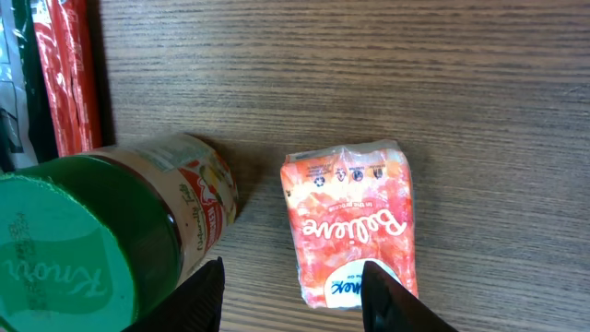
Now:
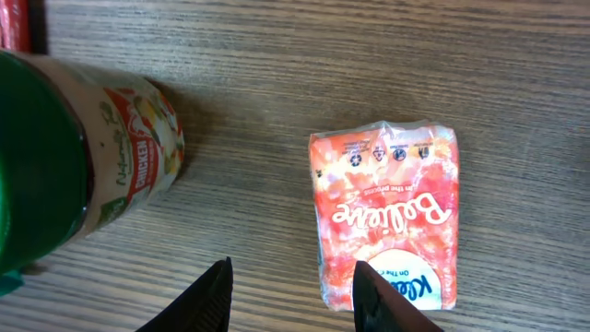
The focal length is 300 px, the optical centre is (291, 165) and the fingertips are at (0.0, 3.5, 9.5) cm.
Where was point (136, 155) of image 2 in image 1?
[208, 221]
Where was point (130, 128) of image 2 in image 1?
[202, 200]
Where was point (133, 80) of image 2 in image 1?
[194, 147]
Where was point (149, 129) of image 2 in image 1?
[214, 194]
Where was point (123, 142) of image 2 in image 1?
[199, 216]
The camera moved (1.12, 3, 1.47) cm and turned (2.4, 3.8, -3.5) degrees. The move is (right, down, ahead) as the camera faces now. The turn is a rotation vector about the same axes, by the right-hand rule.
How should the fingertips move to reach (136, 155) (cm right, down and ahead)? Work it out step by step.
Match in image 1: (208, 221)
Lens distortion: small
With the camera's turn undone = (208, 221) rotated by (-2.4, -3.8, 3.5) degrees = (182, 229)
Shift in y = 229 - 155 = 74 px
Pixels from centre = 229 - 165 = 64 px
Depth = (focal length * move down - pixels from centre * move ahead) / shift = (300 * 3 - 64 * 1.47) / 74 = (900 - 94.08) / 74 = 805.92 / 74 = 10.9 cm
Right of the camera = (x - centre x) * depth / focal length = (136 - 291) * 10.9 / 300 = -5.6 cm
Down from the camera = (y - centre y) * depth / focal length = (155 - 165) * 10.9 / 300 = -0.4 cm
From the fingertips = (right, down, depth) - fingertips = (-5.6, -0.4, 10.9) - (0.0, 3.5, 9.5) = (-5.6, -3.9, 1.4) cm
If I closed now, would that point be between the fingertips? no
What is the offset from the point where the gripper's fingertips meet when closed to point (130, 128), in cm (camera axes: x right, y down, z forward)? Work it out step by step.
Match in image 1: (202, 200)
Lens distortion: small
With the camera's turn undone = (202, 200) rotated by (-2.4, -3.8, 3.5) degrees = (177, 207)
Shift in y = 207 - 128 = 79 px
Pixels from centre = 207 - 165 = 42 px
Depth = (focal length * move down - pixels from centre * move ahead) / shift = (300 * 3 - 42 * 1.47) / 79 = (900 - 61.74) / 79 = 838.26 / 79 = 10.6 cm
Right of the camera = (x - centre x) * depth / focal length = (130 - 291) * 10.6 / 300 = -5.7 cm
Down from the camera = (y - centre y) * depth / focal length = (128 - 165) * 10.6 / 300 = -1.3 cm
From the fingertips = (right, down, depth) - fingertips = (-5.7, -1.3, 10.6) - (0.0, 3.5, 9.5) = (-5.7, -4.8, 1.1) cm
If I closed now, would that point be between the fingertips? no
